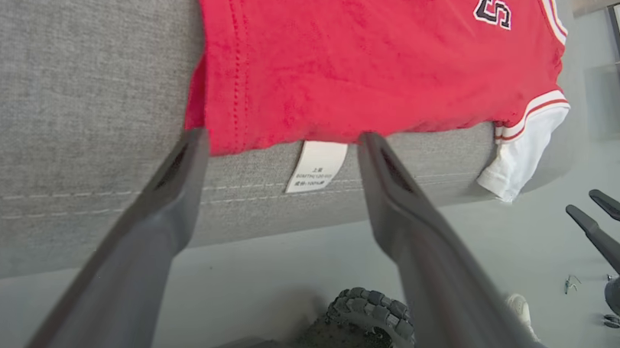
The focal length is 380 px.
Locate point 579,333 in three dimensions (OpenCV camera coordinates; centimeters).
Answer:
(103.2, 60.7, 159.1)

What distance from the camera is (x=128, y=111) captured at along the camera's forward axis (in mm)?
115

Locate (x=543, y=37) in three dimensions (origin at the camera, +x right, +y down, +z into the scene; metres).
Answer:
(0.227, -0.132, 0.367)

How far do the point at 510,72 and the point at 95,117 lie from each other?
0.314 meters

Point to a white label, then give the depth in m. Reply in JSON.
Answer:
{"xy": [316, 166], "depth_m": 0.183}

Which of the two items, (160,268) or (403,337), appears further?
(403,337)

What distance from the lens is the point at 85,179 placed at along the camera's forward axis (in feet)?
0.366

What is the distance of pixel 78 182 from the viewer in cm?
11.0

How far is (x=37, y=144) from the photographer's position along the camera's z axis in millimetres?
99

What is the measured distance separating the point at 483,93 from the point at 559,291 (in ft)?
4.903

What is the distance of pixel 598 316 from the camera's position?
70.48 inches

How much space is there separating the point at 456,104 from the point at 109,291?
24.2cm

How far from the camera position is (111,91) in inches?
4.31

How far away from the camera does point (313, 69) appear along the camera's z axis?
6.45 inches

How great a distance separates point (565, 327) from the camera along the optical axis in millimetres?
1472

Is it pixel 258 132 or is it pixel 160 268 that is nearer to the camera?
pixel 160 268

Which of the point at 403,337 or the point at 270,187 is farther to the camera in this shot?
the point at 403,337

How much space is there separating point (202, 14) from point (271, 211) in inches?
3.78
